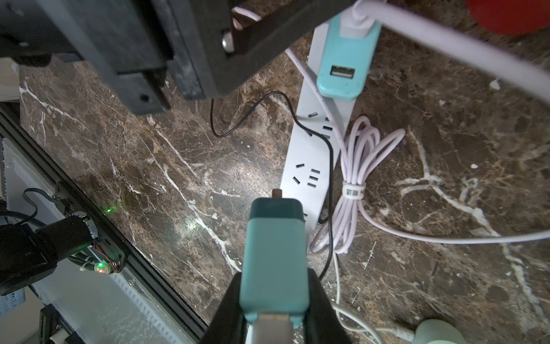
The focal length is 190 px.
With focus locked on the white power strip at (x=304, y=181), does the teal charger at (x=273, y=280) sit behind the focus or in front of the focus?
In front of the focus.
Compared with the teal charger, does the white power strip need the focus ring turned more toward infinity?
Yes.
